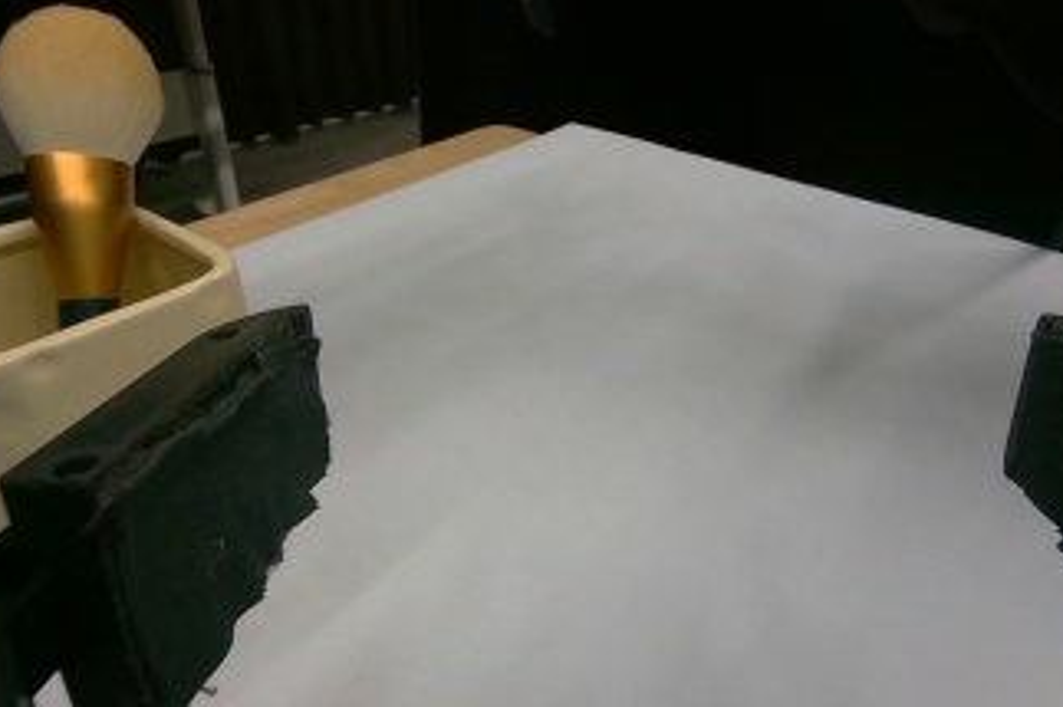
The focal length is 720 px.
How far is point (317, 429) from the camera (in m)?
0.09
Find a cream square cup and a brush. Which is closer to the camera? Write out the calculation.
Cream square cup: pixel (4, 376), depth ≈ 17.3 cm
Brush: pixel (74, 73), depth ≈ 21.9 cm
Compare the depths: 17.3 < 21.9
Closer: cream square cup
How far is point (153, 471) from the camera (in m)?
0.06
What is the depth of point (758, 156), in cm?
106.4
